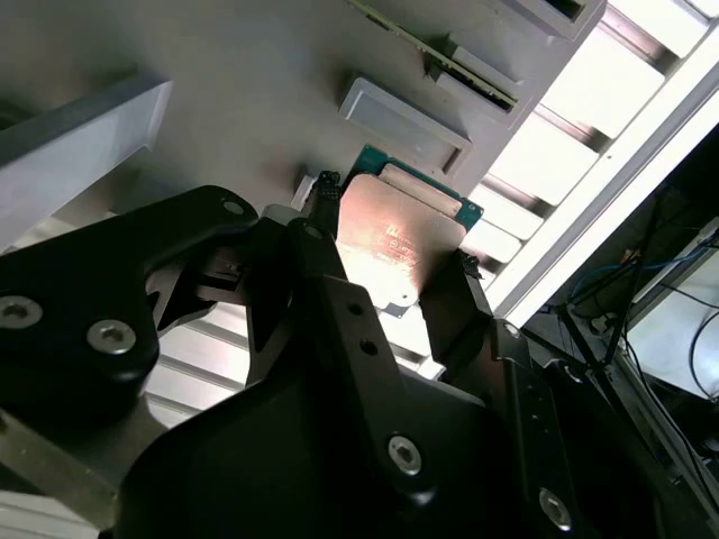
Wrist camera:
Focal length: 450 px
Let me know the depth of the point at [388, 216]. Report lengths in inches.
That's 5.6 in.
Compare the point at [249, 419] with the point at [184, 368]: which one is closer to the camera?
The nearer one is the point at [249, 419].
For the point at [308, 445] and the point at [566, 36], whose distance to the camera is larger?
The farther one is the point at [566, 36].
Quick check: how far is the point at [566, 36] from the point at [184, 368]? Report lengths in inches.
approx 10.9 in
